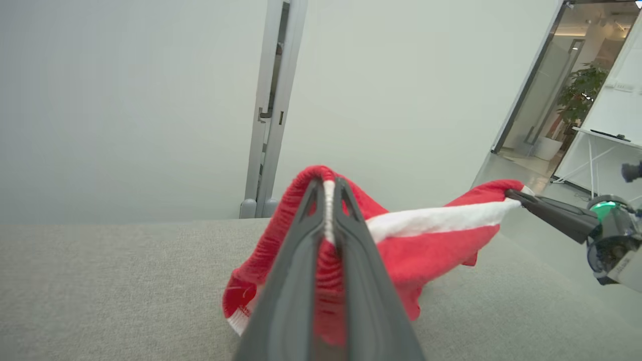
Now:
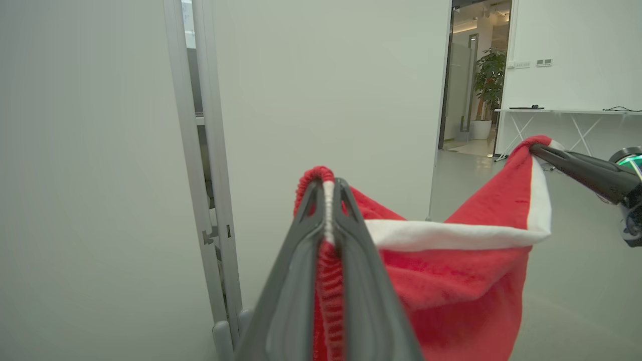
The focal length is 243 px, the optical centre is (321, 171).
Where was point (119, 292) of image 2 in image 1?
[177, 133]
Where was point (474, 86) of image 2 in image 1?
[557, 99]
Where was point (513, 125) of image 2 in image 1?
[588, 150]
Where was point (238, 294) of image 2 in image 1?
[271, 184]
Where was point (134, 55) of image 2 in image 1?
out of view
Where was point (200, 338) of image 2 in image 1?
[228, 208]
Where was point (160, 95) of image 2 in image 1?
out of view
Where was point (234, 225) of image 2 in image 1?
[287, 115]
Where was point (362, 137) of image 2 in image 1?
[433, 78]
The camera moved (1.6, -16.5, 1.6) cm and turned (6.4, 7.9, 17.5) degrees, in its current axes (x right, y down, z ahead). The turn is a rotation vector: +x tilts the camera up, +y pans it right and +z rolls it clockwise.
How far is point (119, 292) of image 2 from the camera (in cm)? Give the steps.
In image 1: (177, 133)
Lens distortion: too large to triangulate
Depth: about 48.0 cm
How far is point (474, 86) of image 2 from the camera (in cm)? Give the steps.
In image 1: (557, 99)
Lens distortion: too large to triangulate
Depth: about 407.8 cm
